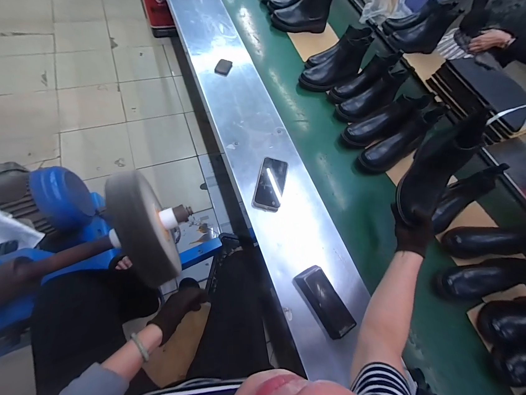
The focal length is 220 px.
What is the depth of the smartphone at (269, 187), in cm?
65.3
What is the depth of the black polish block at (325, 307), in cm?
52.7
